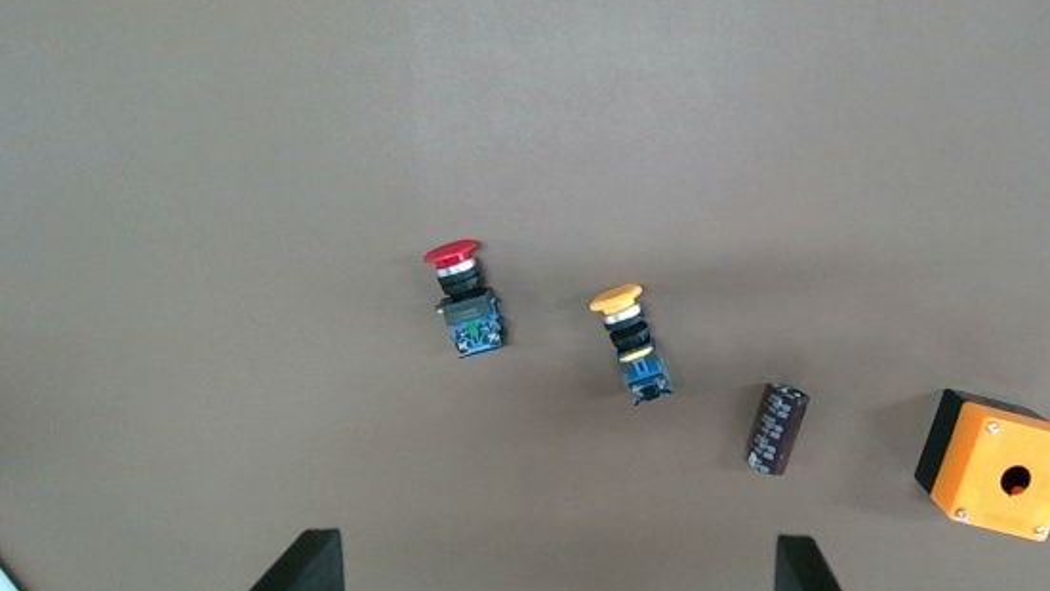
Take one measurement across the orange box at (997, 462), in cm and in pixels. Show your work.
Real size ≈ 8.3 cm
Edge pixels: (977, 526), (1015, 410)
Size in pixels = √((1015 - 977)² + (526 - 410)²) = 122 px
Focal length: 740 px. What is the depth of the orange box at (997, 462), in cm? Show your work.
Distance from the camera = focal length × real size / size in pixels = 740 × 8.3 / 122 = 50.3 cm
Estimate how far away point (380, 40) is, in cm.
50.3
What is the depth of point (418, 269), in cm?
53.3
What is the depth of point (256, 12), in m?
0.500
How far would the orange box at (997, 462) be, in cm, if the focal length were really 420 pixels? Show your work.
Distance from the camera = focal length × real size / size in pixels = 420 × 8.3 / 122 = 28.6 cm
